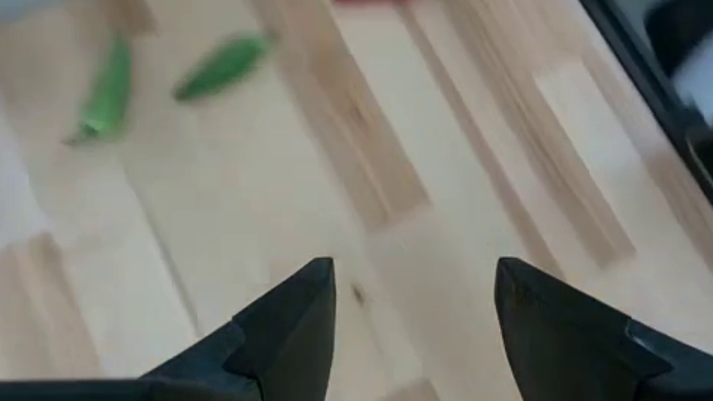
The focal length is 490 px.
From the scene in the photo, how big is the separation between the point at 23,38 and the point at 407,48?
206 mm

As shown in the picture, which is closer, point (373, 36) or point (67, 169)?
point (67, 169)

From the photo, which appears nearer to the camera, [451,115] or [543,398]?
[543,398]

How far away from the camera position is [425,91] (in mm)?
268

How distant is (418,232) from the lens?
25.0cm

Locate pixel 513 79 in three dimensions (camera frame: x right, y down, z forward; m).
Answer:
(0.089, -0.068, 0.272)

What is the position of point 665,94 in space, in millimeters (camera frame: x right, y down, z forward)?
(177, -61, 272)

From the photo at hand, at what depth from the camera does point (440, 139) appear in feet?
0.860

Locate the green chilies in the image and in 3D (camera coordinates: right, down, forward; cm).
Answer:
(107, 89), at (-12.5, -5.6, 24.7)

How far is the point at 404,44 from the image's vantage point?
27.4 cm

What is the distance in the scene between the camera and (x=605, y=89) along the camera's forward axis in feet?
0.897

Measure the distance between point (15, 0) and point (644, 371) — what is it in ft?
1.044

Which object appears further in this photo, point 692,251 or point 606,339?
point 692,251

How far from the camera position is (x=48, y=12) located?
0.873ft

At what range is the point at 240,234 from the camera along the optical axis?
245 mm

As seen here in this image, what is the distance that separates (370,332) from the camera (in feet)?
0.780

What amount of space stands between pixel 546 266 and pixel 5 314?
26.3cm

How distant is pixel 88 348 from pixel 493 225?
0.205m
